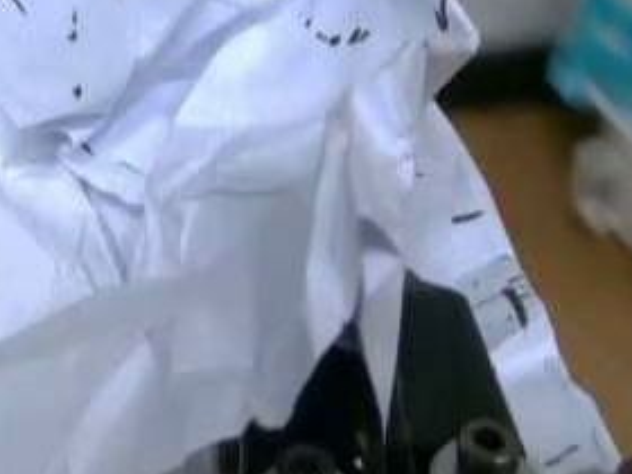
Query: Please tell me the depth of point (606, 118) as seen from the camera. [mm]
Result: 672
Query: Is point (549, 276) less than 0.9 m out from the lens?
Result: Yes.
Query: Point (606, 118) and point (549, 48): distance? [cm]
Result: 18.6
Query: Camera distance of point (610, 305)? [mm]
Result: 676
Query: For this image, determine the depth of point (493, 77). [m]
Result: 0.854
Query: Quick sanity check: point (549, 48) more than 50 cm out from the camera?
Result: Yes.
